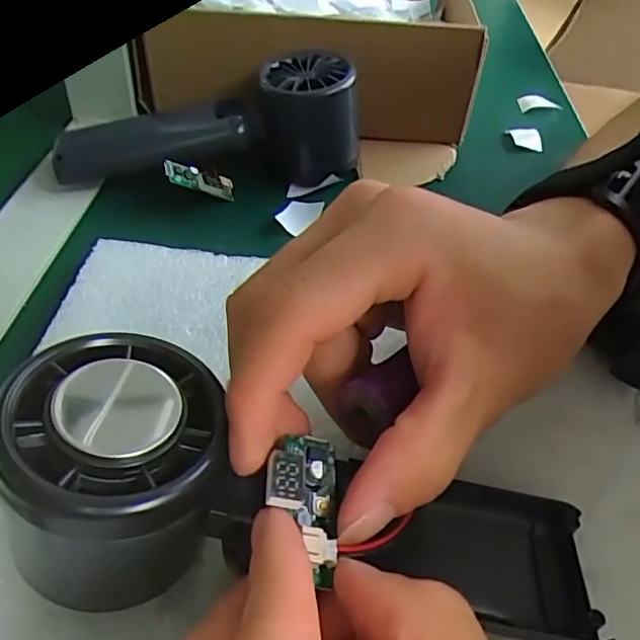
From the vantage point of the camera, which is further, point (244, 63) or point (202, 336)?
point (244, 63)

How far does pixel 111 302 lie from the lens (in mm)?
240

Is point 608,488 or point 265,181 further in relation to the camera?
point 265,181

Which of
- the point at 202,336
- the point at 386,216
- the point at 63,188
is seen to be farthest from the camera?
the point at 63,188

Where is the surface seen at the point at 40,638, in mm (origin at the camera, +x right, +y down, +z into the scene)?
(-74, 84, 152)

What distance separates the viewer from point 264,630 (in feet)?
0.326

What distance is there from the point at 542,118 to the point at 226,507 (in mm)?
375

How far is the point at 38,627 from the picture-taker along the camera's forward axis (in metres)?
0.154

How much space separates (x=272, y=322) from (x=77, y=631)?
0.102 m

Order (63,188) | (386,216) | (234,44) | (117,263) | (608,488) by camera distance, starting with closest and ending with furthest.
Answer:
(386,216), (608,488), (117,263), (63,188), (234,44)

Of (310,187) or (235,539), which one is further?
(310,187)

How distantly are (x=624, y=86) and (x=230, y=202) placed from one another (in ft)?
1.838

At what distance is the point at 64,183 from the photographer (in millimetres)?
305

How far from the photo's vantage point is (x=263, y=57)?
1.111 feet

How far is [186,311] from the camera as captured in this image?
9.51 inches

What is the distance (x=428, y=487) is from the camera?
5.49 inches

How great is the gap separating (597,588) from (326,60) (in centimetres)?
27.7

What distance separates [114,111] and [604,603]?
0.353 meters

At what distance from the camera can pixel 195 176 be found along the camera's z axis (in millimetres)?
298

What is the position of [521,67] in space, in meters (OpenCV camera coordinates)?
(0.181, -0.227, 0.521)

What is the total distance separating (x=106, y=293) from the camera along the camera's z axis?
243mm

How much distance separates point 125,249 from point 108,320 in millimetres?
44

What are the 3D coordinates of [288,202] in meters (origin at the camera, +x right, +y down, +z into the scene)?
(-0.017, -0.065, 0.317)
